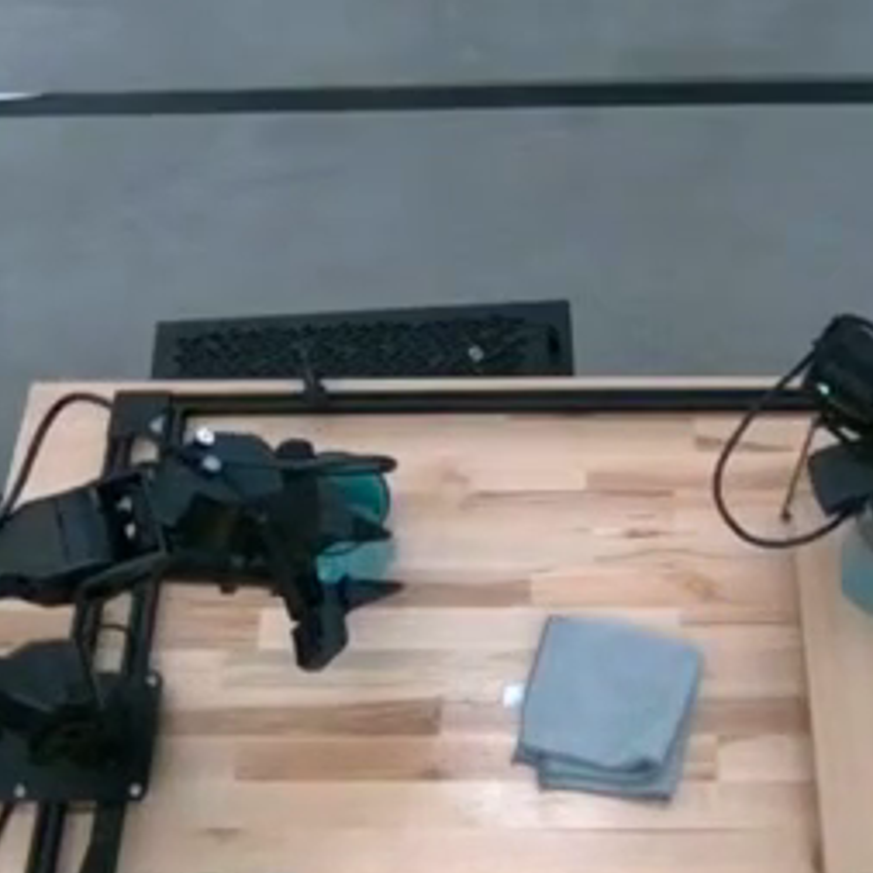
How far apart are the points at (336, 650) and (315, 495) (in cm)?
11.9
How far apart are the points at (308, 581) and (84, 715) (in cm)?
23.6
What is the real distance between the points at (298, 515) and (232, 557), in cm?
5.7
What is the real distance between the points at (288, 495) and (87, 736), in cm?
30.3
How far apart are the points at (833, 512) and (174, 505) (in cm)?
50.7
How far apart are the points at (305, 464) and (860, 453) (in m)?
0.440
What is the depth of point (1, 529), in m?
0.736
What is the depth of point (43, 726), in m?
0.901
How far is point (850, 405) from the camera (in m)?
0.838
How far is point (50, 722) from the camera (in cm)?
90.1
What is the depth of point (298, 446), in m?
0.886
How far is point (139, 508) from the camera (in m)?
0.759
